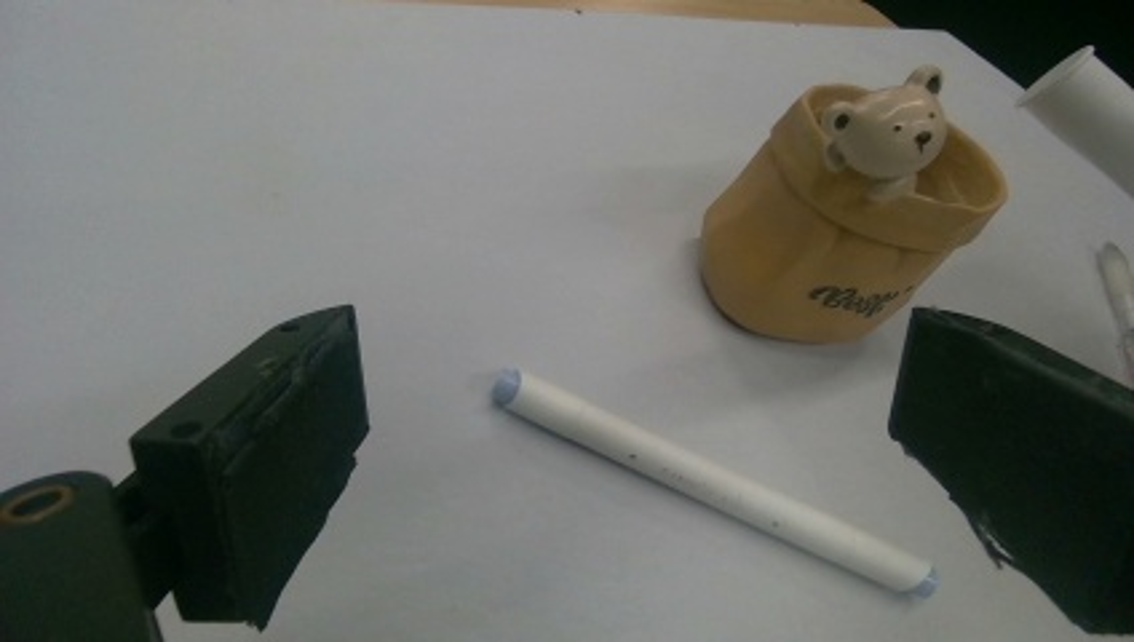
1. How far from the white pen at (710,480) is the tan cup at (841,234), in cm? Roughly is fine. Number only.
9
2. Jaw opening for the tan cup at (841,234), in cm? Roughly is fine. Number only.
10
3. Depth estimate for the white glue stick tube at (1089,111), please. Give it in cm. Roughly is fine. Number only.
20
